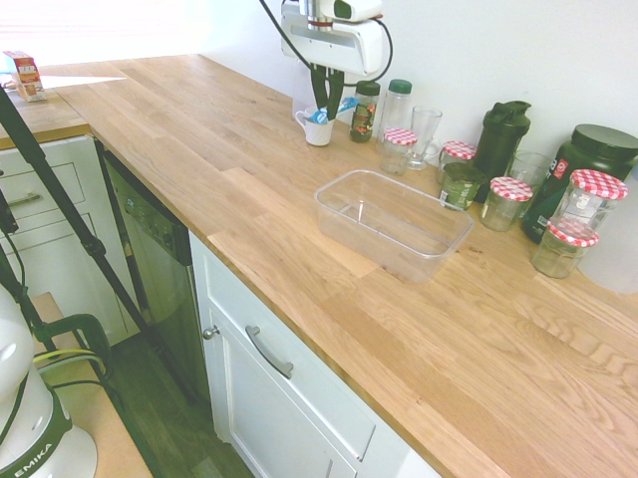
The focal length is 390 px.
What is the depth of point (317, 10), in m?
0.598
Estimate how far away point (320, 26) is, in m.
0.623
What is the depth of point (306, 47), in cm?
67.9
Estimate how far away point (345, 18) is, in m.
0.582
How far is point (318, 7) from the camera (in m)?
0.594
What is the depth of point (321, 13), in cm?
59.7
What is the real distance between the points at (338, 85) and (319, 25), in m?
0.105
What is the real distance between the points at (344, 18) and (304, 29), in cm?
10.7
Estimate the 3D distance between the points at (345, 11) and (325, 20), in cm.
5.0
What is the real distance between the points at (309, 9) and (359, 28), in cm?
8.8
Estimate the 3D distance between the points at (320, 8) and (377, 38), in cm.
9.7
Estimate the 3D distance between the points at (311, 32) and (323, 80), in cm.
8.1
